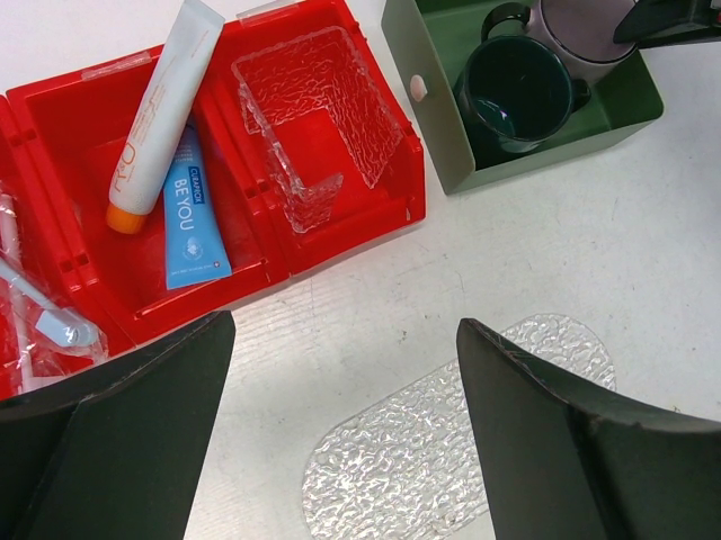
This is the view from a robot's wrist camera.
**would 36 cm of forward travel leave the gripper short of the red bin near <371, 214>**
no

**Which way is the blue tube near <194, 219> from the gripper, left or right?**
left

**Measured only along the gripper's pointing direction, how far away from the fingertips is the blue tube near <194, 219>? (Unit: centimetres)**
14.8 cm

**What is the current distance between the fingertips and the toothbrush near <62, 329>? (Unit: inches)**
8.3 in

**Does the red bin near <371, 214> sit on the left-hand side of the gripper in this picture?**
no

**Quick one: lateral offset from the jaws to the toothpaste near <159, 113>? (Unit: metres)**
left 0.131 m

